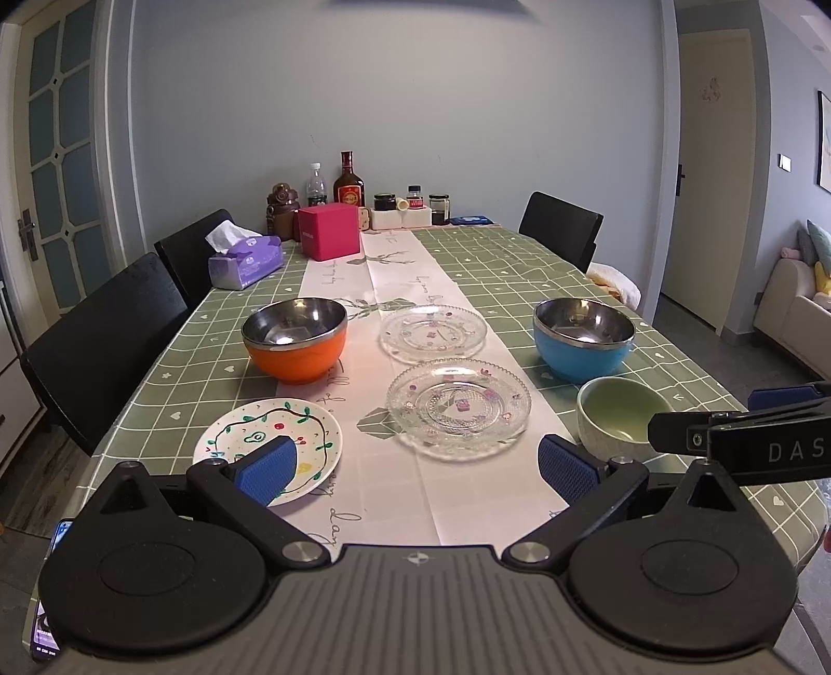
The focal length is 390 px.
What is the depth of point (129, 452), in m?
0.325
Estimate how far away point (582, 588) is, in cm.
4.7
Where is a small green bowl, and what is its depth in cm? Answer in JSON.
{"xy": [616, 408], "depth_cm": 35.0}
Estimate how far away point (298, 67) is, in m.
0.956
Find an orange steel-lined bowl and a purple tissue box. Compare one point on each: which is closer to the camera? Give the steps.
Orange steel-lined bowl: at (284, 350), depth ≈ 39.2 cm
Purple tissue box: at (252, 258), depth ≈ 75.1 cm
Depths: 39.2 < 75.1
Closer to the camera: orange steel-lined bowl
